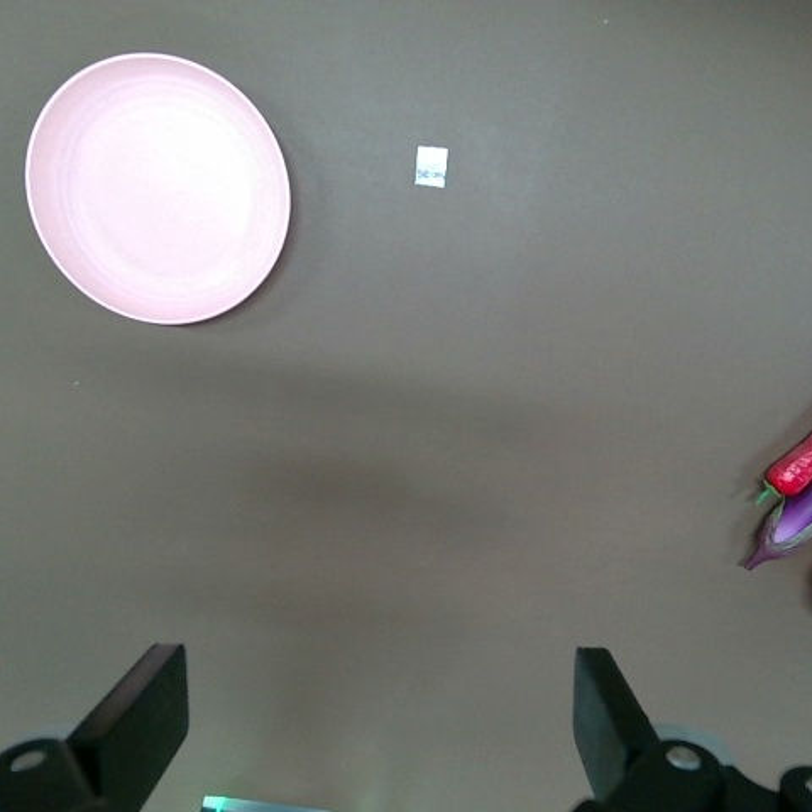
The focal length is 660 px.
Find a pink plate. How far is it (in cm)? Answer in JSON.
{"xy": [158, 190], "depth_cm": 52.1}
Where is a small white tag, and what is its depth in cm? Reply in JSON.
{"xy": [428, 156], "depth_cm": 52.8}
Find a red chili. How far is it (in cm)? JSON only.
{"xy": [794, 472], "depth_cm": 58.2}
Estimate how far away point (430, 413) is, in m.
0.580
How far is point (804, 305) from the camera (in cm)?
57.1
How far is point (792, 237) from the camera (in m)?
0.556
